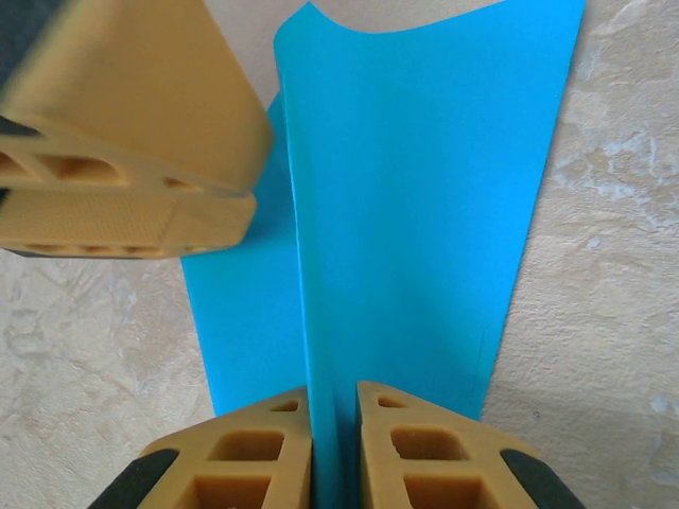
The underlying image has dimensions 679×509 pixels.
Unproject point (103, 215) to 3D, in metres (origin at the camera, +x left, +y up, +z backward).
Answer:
(0.060, 0.009, -0.106)

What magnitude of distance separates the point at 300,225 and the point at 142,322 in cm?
7.5

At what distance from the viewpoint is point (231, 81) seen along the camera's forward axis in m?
0.070

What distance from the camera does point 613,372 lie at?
80mm

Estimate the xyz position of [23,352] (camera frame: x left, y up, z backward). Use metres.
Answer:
(0.144, -0.046, -0.190)

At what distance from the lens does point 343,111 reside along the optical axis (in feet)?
0.467

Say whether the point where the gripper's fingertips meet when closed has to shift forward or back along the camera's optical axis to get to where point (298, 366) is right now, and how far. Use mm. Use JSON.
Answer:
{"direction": "forward", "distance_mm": 21}

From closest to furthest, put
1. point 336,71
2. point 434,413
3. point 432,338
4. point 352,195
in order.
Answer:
point 434,413 < point 432,338 < point 352,195 < point 336,71

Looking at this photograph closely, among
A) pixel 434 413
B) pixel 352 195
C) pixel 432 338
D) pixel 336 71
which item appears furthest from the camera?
pixel 336 71

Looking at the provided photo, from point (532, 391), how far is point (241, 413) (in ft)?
0.192

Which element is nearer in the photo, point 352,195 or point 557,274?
point 557,274

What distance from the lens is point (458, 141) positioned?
11.5cm

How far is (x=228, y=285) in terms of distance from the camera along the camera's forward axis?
0.138m

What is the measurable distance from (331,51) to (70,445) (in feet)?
0.573

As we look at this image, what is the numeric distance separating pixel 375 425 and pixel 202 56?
0.066 meters

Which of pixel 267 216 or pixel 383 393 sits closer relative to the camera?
pixel 383 393

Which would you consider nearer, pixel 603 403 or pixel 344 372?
pixel 603 403

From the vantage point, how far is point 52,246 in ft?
0.365

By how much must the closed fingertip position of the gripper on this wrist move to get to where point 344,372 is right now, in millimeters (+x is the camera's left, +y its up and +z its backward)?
(-1, 4, -11)

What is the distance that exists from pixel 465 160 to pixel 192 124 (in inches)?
2.92

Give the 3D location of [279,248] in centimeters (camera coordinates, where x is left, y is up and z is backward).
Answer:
(1.8, 0.1, -13.4)

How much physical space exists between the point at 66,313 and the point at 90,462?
73mm

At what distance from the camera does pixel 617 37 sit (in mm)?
106

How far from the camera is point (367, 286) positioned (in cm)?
11.2

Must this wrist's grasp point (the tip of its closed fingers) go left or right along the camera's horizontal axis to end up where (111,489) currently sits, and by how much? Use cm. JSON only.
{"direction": "left", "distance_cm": 3.1}

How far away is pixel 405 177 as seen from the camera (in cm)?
11.9

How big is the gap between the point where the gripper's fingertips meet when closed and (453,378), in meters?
0.026
